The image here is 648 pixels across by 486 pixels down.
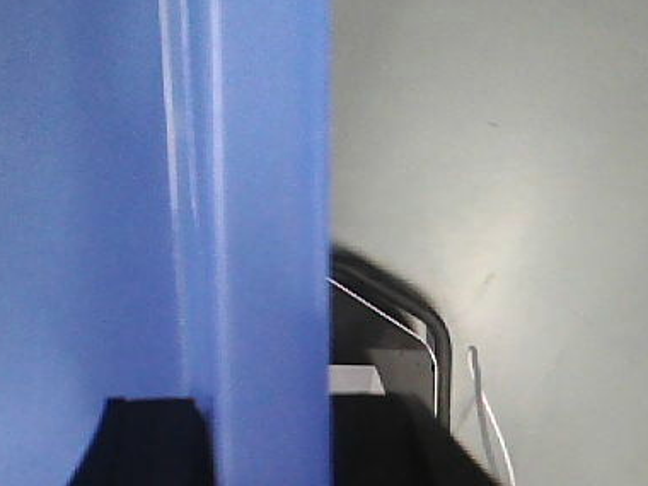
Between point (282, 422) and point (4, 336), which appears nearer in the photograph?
point (282, 422)

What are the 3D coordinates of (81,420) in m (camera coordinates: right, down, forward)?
(-0.046, 0.033, 0.156)

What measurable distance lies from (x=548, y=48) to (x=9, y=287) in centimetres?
86.9

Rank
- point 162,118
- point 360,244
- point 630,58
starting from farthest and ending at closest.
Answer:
point 360,244, point 630,58, point 162,118

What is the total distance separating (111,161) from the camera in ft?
0.476

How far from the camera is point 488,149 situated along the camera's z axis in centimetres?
94.0

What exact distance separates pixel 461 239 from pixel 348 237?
29.0cm

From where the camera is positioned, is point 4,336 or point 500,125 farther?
point 500,125

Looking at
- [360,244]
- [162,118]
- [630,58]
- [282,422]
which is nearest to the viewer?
[282,422]

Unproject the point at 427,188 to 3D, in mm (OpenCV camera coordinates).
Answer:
(118, -63, 984)

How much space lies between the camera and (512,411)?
1.101 m

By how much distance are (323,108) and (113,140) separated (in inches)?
2.27

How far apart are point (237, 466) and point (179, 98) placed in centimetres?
7.8

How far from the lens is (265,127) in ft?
0.319

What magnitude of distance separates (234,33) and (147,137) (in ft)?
0.188

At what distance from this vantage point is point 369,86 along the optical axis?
1145 mm

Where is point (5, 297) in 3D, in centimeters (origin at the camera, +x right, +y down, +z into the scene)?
(-5.8, 1.0, 15.1)

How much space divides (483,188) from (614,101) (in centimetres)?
16.4

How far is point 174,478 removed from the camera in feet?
0.297

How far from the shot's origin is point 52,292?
0.496 ft

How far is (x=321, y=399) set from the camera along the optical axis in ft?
0.323

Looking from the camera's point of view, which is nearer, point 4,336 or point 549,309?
point 4,336

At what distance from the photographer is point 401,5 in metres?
1.041
